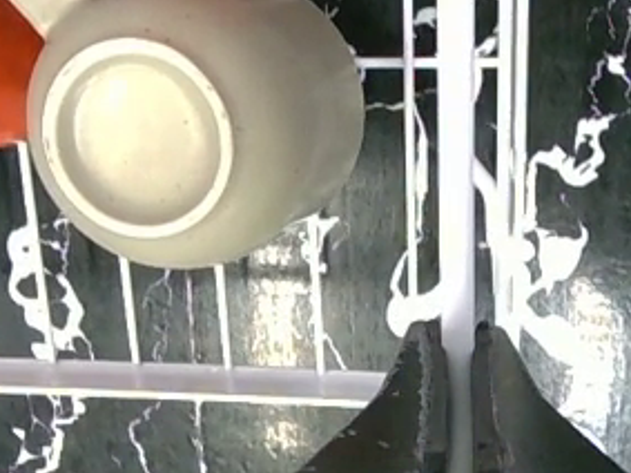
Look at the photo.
Could you tell me how far apart the beige-grey cup located at (188,123) and the point at (54,324) really are? No need to be exact.
16 centimeters.
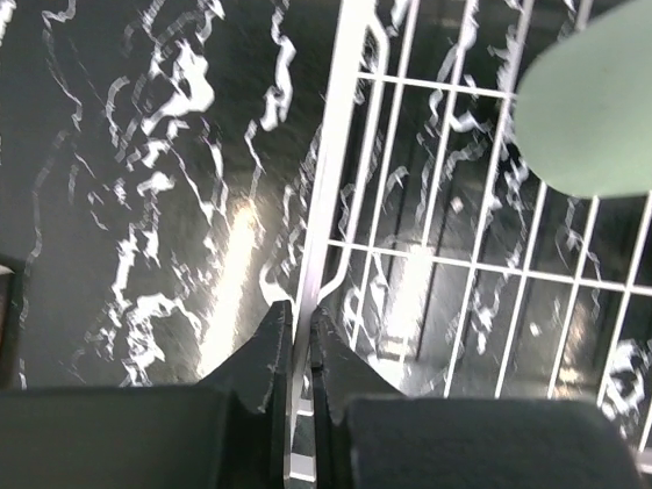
Could you tell me how far apart the point at (486,228) and the point at (62,361) really are? No need to be exact.
29 centimeters.
